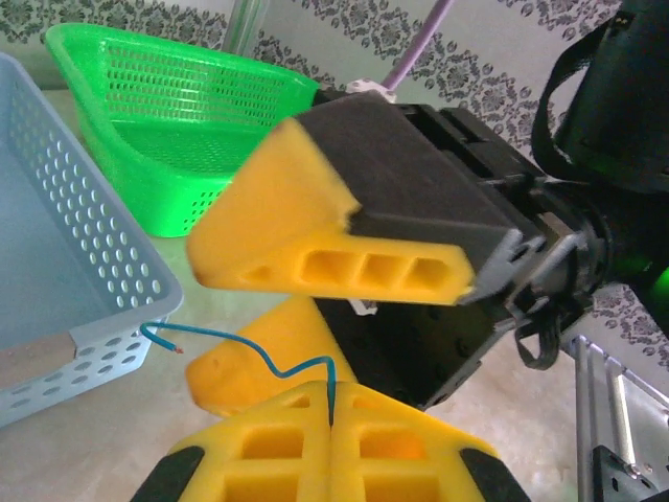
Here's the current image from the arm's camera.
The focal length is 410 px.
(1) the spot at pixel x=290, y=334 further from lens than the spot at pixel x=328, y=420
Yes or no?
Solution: Yes
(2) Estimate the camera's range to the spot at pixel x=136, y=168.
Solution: 29.8 cm
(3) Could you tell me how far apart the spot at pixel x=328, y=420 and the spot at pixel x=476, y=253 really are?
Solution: 4.6 cm
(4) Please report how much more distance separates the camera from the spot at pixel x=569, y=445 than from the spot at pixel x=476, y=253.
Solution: 33.4 cm
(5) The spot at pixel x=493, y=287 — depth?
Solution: 10.5 cm
